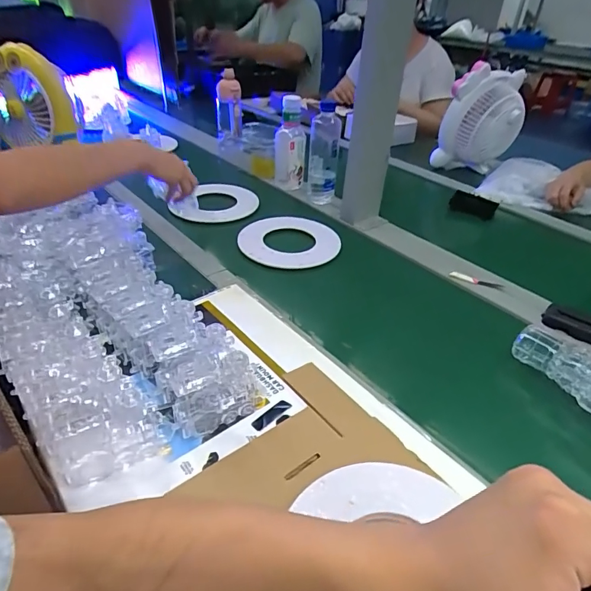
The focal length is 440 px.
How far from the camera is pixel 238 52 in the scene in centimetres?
185.1

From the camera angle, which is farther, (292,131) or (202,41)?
(202,41)

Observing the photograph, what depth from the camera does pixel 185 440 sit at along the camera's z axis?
1.529 feet

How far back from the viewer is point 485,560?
19.0 cm

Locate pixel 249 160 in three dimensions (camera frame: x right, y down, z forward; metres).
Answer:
(-0.124, -0.362, 1.165)

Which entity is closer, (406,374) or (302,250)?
(406,374)

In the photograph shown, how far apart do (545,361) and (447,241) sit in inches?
24.62

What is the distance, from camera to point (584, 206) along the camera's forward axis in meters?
0.994

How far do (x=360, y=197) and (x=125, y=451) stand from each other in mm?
722

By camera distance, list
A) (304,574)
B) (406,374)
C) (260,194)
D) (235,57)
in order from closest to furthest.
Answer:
1. (304,574)
2. (406,374)
3. (260,194)
4. (235,57)

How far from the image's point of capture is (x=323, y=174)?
3.226 ft

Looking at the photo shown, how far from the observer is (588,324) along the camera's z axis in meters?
0.643

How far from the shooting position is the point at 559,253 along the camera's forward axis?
1152 mm

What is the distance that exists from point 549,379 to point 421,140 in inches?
42.94

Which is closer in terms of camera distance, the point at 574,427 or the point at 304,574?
the point at 304,574

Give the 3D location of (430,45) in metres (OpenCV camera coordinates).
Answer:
(0.430, -0.798, 1.389)

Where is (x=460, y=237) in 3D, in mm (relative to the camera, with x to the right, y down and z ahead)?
(423, -148, 1117)

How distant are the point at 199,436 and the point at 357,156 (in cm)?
66.9

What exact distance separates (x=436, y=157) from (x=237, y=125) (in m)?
0.557

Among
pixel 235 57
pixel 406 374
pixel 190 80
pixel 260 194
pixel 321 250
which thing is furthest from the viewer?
pixel 235 57

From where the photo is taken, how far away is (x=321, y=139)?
92.9cm

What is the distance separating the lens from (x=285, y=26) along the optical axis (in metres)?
1.828

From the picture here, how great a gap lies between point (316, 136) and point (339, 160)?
0.070m
